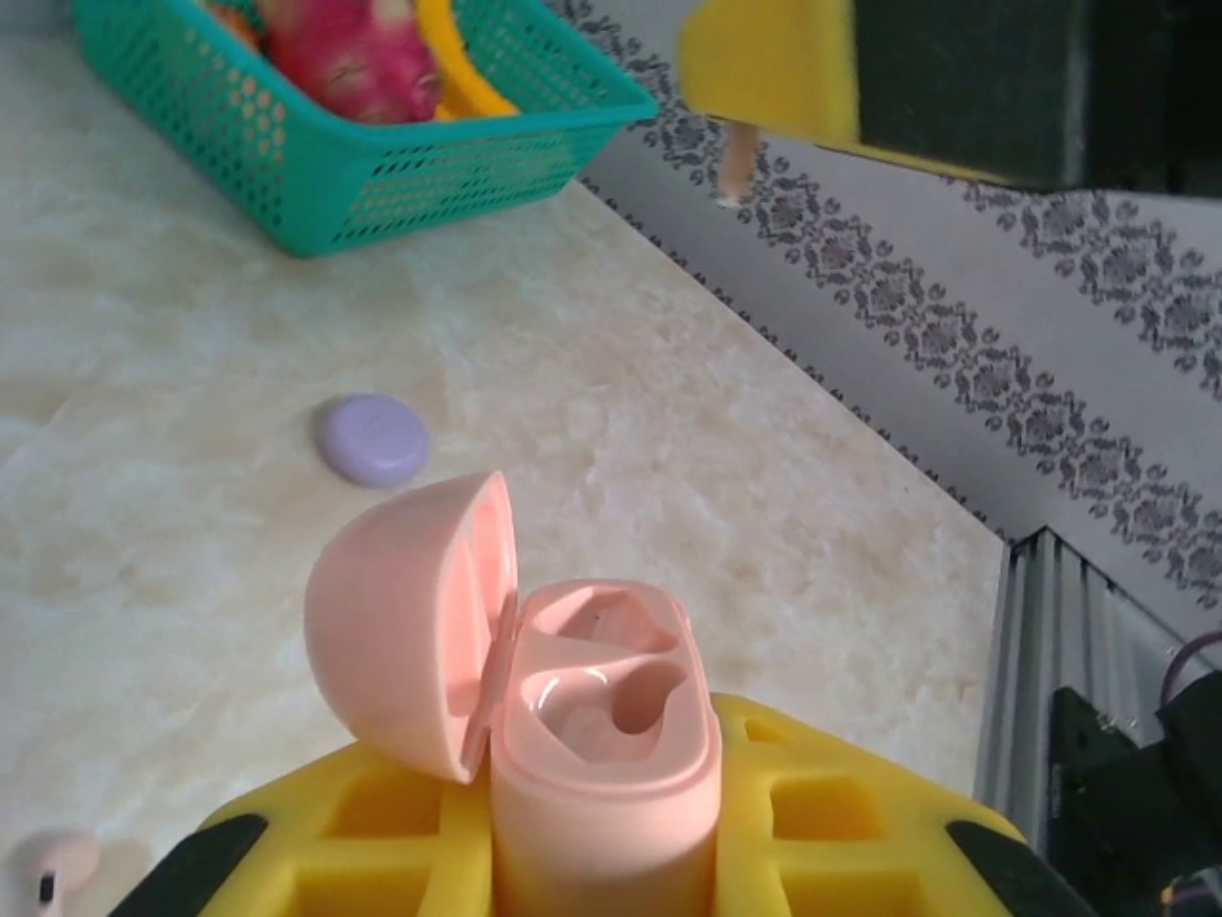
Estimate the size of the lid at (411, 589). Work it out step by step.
Actual size ≈ 2.8 cm
Edge pixels: (411, 491), (411, 767)
Size in the image = 767 - 491 = 276 px
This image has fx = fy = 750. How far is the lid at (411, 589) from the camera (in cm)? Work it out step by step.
Depth = focal length · actual size / size in the image = 750 · 2.8 / 276 = 7.6 cm
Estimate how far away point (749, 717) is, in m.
0.085
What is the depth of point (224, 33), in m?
0.341
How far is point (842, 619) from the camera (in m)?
0.457
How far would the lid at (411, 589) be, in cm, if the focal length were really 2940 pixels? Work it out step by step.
Depth = focal length · actual size / size in the image = 2940 · 2.8 / 276 = 29.8 cm
